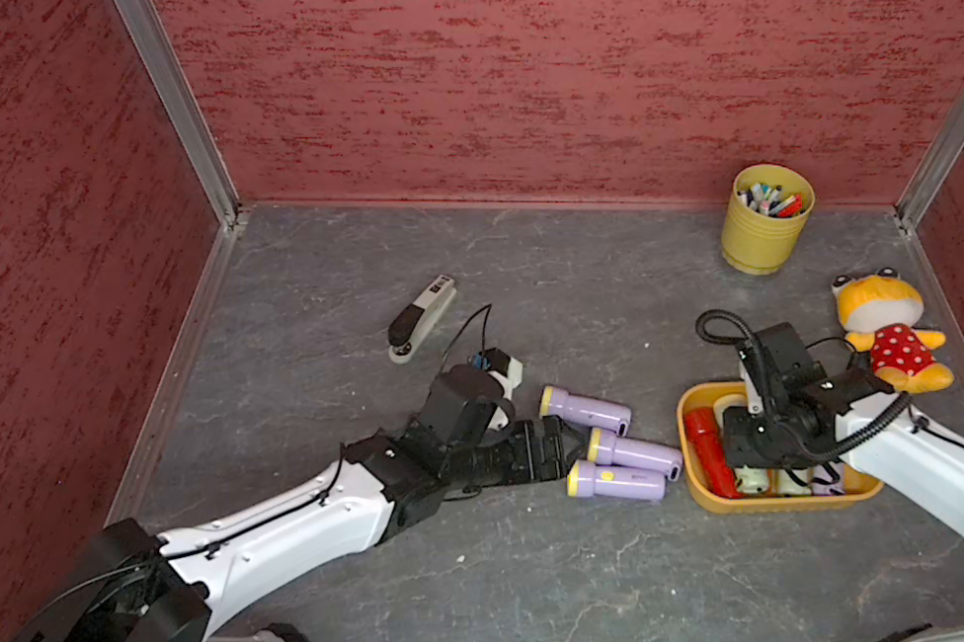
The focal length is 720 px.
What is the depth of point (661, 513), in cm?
89.9
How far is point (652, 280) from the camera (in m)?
1.140
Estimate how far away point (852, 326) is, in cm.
104.2
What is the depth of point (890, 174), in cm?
121.1
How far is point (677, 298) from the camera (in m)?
1.117
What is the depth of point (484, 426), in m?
0.684
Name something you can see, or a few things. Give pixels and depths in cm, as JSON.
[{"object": "grey white stapler", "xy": [436, 299], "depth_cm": 105.9}, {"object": "yellow-green pen cup", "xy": [766, 211], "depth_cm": 105.1}]
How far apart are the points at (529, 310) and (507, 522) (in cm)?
33.1
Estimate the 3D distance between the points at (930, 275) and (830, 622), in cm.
65.7
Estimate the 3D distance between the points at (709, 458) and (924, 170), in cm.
64.7
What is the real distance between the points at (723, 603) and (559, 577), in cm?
19.3
